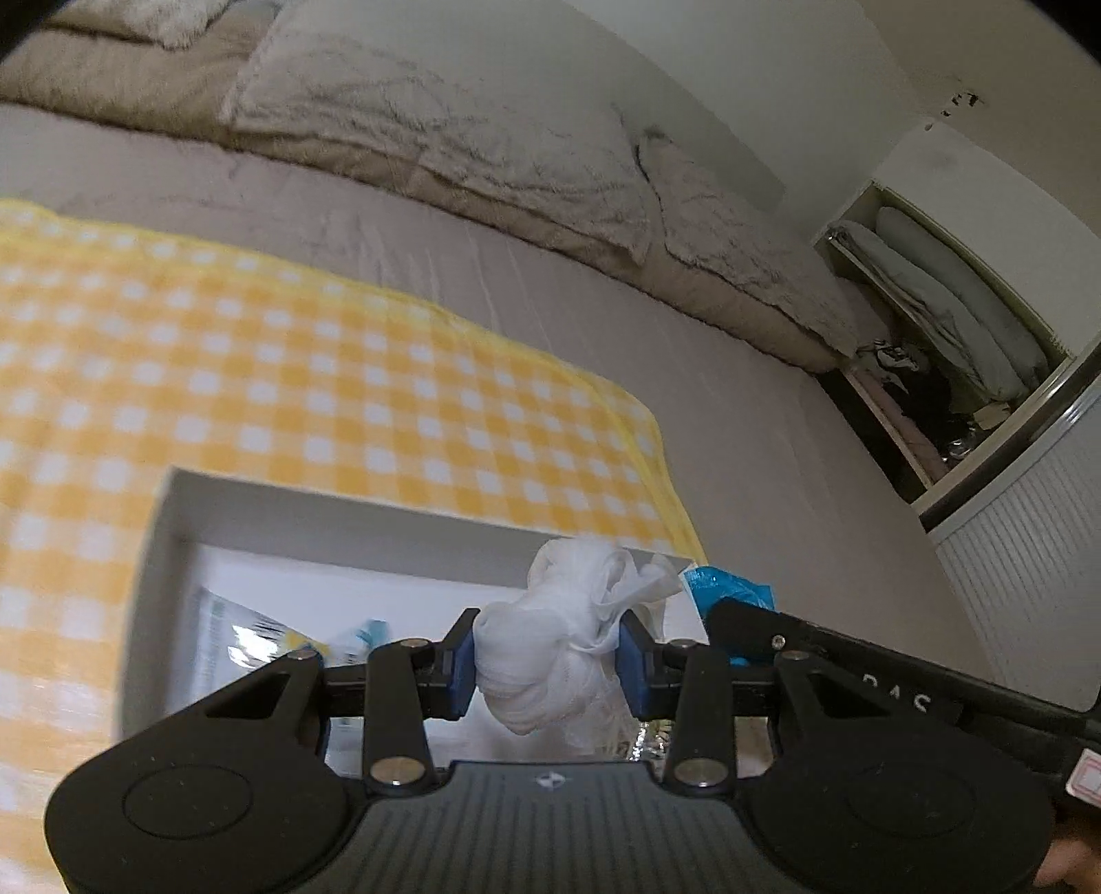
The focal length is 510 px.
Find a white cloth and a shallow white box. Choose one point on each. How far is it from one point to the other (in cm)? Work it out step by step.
White cloth: pixel (544, 647), depth: about 13.0 cm
Shallow white box: pixel (323, 563), depth: about 23.1 cm
Gap in the image plane: about 10.9 cm
Depth gap = 23.1 - 13.0 = 10.1 cm
Distance = sqrt(gap in the image plane^2 + depth gap^2) = sqrt(10.9^2 + 10.1^2) = 14.9 cm
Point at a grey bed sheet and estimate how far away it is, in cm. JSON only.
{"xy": [789, 504], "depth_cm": 62.6}
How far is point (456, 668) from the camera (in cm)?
10.5
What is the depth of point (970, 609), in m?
0.877
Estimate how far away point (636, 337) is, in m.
0.685
